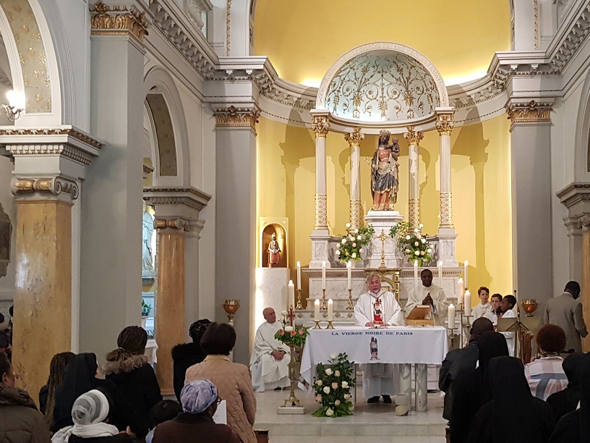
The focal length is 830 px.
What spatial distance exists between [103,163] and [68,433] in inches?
256

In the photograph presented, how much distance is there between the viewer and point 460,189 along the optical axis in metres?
18.7

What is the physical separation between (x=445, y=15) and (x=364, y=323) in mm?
9427

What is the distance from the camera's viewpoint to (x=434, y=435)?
981cm

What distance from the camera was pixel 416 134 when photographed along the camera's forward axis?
722 inches

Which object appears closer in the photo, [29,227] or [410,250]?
[29,227]

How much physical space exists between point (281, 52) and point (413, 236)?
17.2 ft

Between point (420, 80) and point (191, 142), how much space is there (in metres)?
6.06

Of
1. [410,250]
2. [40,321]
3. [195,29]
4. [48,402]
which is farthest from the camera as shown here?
[410,250]

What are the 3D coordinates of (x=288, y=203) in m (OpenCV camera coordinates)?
(-0.13, -0.40, 18.97)

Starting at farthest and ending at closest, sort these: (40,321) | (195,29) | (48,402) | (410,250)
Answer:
1. (410,250)
2. (195,29)
3. (40,321)
4. (48,402)

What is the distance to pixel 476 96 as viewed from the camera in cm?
1790

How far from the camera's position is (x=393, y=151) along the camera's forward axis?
18158mm

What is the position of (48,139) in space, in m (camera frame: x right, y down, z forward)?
(-2.79, -0.93, 9.76)

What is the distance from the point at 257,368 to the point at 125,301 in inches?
170

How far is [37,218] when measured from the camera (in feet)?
32.3

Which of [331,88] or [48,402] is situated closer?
[48,402]

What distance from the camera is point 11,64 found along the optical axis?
980cm

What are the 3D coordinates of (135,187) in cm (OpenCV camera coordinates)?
(-201, -43, 1082)

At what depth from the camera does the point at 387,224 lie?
57.6ft

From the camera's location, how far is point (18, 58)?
9863 millimetres

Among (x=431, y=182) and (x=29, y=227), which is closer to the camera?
(x=29, y=227)

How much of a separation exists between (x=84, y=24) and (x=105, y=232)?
258cm
